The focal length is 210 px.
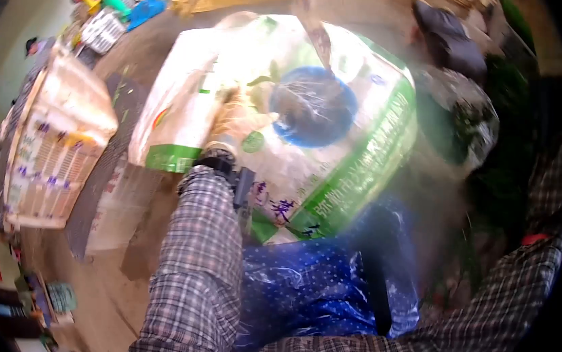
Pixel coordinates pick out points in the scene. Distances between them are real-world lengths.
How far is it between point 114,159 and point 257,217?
1.717ft

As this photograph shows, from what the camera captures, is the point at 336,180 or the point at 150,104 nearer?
the point at 336,180

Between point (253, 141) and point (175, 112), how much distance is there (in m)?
0.17

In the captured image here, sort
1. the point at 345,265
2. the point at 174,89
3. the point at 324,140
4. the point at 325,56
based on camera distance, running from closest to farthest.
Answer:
the point at 325,56, the point at 345,265, the point at 324,140, the point at 174,89

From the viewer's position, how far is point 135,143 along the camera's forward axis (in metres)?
0.47

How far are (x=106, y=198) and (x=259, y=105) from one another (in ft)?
2.21

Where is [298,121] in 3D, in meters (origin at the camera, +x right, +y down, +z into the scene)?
(0.036, -0.109, 0.408)

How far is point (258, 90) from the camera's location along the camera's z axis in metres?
0.44

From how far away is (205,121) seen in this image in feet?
1.20

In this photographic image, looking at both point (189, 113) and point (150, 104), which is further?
point (150, 104)

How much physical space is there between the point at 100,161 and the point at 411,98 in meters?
0.93

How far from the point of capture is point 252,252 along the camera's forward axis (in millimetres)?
324

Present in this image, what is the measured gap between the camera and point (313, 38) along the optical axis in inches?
9.70

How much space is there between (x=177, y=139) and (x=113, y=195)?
1.752 feet

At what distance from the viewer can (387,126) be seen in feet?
1.23

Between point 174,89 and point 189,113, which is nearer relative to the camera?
point 189,113

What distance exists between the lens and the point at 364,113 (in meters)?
0.37

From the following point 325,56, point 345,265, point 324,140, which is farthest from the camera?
point 324,140

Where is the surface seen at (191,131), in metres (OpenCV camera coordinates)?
(-0.165, -0.079, 0.352)

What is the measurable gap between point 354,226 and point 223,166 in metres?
0.25

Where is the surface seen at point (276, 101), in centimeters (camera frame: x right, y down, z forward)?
(-0.8, -15.8, 42.2)

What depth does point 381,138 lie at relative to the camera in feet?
1.21

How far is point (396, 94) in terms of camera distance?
0.38 meters
